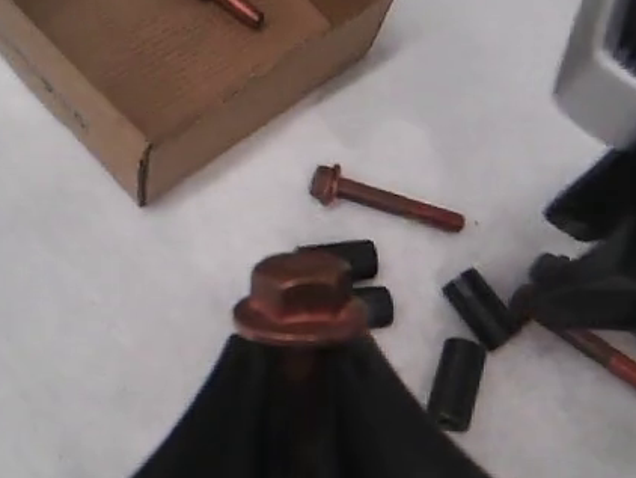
The point at (466, 302) lies at roughly thirty-one centimetres from the camera.
The depth of the cardboard box at pixel (270, 94) is thirty-one centimetres.
The copper-coloured bolt at pixel (296, 303) sits eleven centimetres from the camera.
Depth comparison of the point at (222, 459) and the point at (483, 192): the farther is the point at (483, 192).
The point at (269, 177) appears at a camera distance of thirty-three centimetres.
The z-distance from the camera to the point at (327, 2) is thirty-five centimetres.
Along the camera's viewing axis, the point at (546, 330) is thirty-three centimetres out.
Seen from the camera, the point at (475, 64) lies at a depth of thirty-seven centimetres.
